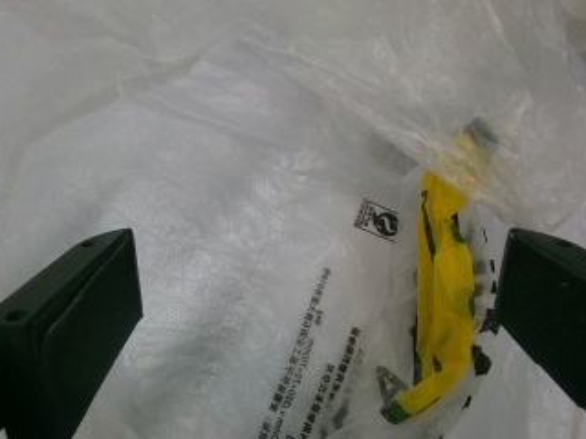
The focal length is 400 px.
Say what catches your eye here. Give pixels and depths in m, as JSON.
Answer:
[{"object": "plastic bag", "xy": [273, 183], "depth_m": 0.190}]

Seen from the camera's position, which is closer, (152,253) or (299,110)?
(152,253)

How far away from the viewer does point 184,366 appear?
0.153 m

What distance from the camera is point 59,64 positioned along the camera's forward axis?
0.618 ft

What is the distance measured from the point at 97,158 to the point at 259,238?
8.2 centimetres

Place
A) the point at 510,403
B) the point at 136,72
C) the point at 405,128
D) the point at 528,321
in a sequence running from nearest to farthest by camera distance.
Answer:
the point at 528,321 → the point at 405,128 → the point at 510,403 → the point at 136,72

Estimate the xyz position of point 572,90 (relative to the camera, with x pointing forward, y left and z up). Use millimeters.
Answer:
(162, -111, 52)

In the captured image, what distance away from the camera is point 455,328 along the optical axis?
0.138m

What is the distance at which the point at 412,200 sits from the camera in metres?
0.201

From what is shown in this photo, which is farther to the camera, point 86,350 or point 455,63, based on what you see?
point 455,63

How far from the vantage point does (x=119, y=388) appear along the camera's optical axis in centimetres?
14.5

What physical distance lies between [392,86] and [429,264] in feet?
0.221

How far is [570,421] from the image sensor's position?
0.574ft

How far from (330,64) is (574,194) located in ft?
0.325

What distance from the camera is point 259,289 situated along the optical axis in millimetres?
170

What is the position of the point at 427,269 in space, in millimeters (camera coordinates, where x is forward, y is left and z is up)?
(155, -52, -19)

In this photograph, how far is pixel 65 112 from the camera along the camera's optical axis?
18.0 cm

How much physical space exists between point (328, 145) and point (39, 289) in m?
0.160
